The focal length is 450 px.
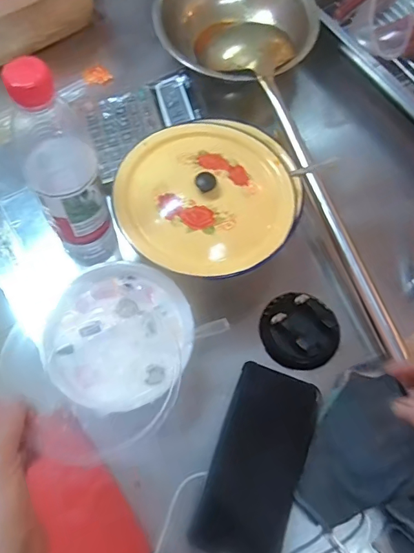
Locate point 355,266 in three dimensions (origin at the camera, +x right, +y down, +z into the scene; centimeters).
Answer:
(15.6, -1.1, 47.3)

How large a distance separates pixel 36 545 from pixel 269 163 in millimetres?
375

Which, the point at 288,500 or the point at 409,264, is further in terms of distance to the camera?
the point at 409,264

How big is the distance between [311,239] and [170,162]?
208 mm

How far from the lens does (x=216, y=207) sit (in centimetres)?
41.8

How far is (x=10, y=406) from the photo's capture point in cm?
32.2

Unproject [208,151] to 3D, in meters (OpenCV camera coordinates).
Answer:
(0.001, -0.127, 0.453)

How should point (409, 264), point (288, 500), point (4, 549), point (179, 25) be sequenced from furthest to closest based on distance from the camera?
point (179, 25) → point (409, 264) → point (288, 500) → point (4, 549)

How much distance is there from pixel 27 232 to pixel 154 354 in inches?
8.68

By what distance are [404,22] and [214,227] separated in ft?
1.30

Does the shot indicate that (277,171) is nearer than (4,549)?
No

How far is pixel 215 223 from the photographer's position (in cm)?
41.3

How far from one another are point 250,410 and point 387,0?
56.7cm

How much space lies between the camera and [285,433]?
1.394ft

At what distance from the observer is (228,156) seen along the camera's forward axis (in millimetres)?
454

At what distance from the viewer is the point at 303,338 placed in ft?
1.50

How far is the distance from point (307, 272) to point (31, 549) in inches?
15.57

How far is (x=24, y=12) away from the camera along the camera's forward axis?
0.54 m

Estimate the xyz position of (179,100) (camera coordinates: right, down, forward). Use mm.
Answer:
(-34, -216, 548)

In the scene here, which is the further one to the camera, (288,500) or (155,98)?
(155,98)

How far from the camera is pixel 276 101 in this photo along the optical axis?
20.82 inches

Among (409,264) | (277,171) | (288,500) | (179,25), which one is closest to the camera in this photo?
(288,500)

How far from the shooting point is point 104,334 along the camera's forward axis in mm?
419
